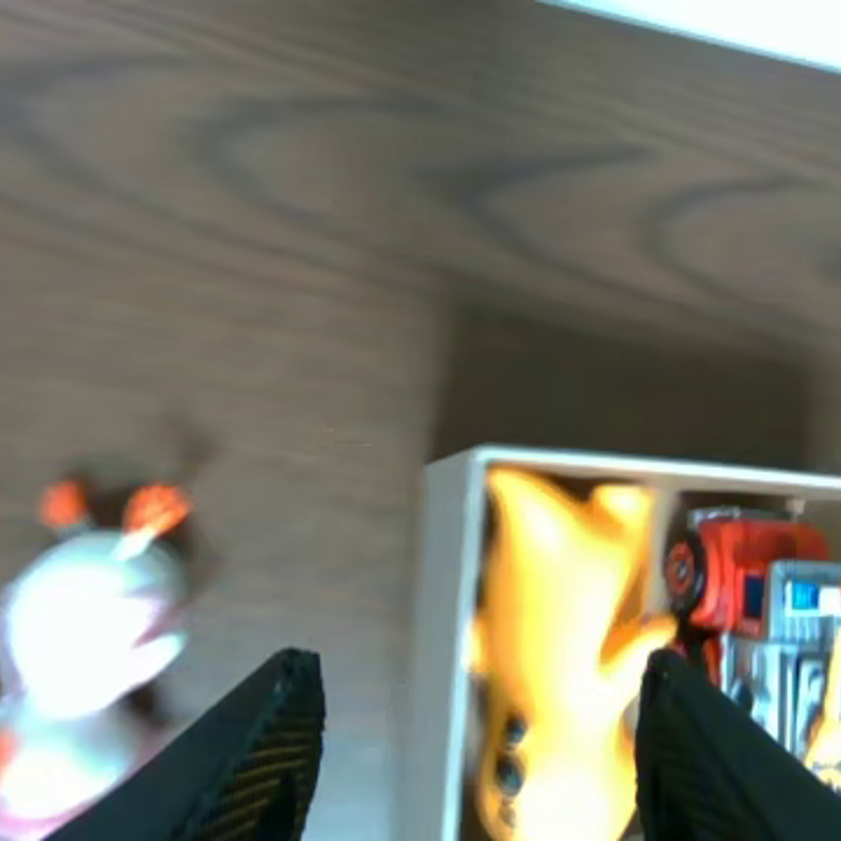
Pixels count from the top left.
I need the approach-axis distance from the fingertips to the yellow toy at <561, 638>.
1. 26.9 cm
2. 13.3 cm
2. 13.3 cm
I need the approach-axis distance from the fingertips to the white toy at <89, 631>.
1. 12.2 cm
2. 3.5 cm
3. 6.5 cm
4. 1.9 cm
1. 12.2 cm
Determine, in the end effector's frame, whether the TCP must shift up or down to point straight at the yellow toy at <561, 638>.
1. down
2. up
1. down
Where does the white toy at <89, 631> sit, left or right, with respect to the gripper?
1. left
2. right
1. left
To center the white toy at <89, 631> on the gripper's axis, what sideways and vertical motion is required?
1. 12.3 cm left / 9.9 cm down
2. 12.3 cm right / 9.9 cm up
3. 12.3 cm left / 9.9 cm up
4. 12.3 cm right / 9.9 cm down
1. 12.3 cm left / 9.9 cm down
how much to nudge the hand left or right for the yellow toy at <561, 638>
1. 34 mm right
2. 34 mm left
1. 34 mm right
